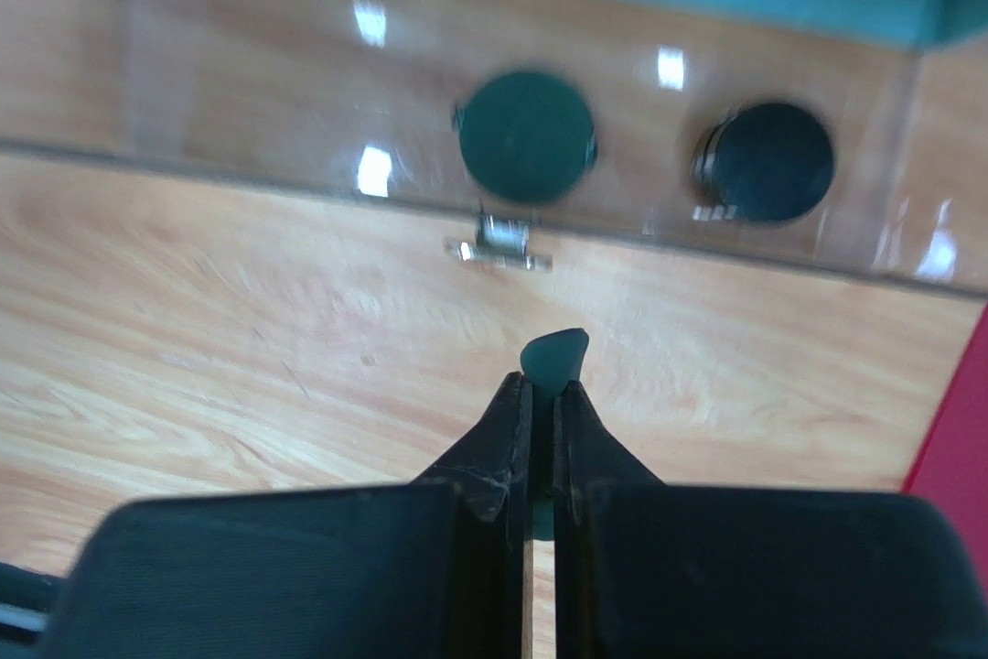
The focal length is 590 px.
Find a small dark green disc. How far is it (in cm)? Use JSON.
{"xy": [523, 122], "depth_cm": 22.9}
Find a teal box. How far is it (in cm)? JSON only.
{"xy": [929, 33], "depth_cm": 23.7}
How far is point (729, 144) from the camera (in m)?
0.209
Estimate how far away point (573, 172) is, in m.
0.232
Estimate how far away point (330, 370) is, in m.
0.260
